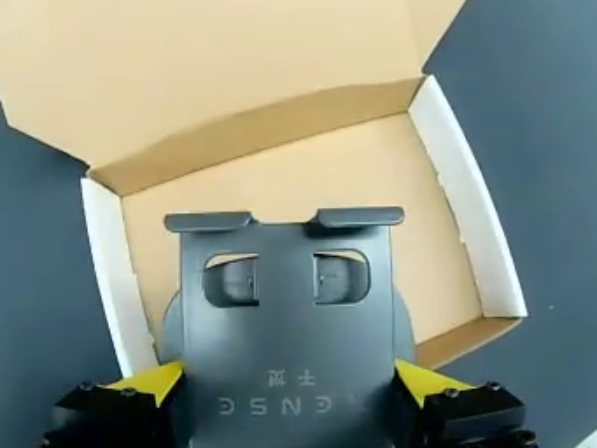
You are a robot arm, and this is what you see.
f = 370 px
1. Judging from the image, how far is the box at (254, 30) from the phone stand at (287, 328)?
13.8 centimeters
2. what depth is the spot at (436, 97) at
17.9 centimeters
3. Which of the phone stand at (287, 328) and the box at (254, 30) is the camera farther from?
The box
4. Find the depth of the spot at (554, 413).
18.3 centimeters
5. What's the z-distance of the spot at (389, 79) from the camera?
18.4 centimeters
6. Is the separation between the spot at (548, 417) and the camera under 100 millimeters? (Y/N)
N
